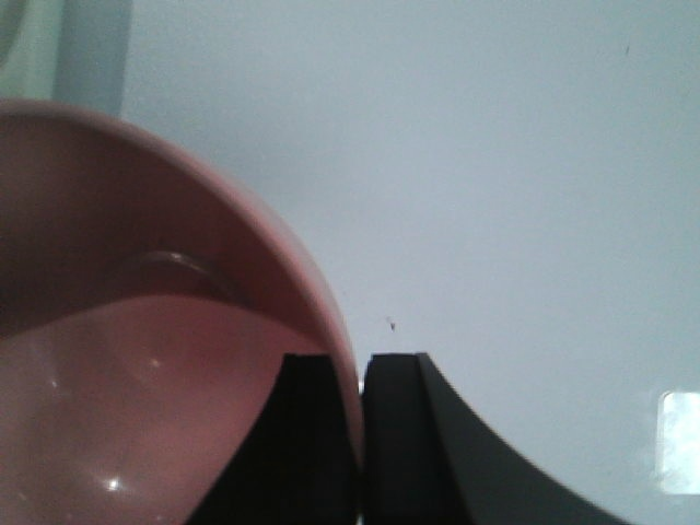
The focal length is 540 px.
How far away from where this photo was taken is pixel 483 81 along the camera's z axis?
1.041 feet

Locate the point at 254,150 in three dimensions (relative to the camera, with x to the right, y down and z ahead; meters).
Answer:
(-0.051, -0.055, 0.296)

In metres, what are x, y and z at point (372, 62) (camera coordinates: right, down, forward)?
(0.015, -0.106, 0.307)

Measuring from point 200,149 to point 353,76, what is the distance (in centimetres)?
9.5

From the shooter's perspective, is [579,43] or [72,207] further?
[579,43]

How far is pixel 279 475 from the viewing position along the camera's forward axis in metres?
0.076

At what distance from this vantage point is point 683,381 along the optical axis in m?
0.333

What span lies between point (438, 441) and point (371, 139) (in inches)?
9.50

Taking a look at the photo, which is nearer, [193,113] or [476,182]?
[193,113]

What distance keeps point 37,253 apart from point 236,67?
182mm

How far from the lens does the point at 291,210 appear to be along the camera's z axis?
0.298 m

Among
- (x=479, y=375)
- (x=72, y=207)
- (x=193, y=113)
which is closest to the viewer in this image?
(x=72, y=207)

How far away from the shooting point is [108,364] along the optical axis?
0.159 m

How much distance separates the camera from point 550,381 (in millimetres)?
320

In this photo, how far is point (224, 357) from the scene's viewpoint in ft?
0.531

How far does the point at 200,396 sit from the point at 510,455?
10.6 cm

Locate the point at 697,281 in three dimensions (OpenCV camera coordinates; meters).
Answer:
(0.217, 0.020, 0.336)

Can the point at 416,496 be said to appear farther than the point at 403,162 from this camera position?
No

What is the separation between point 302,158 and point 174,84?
0.255ft

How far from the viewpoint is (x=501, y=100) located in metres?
0.319

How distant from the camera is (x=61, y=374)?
0.157m

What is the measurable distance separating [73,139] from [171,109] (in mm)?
173

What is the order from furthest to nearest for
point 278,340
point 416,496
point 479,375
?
point 479,375, point 278,340, point 416,496
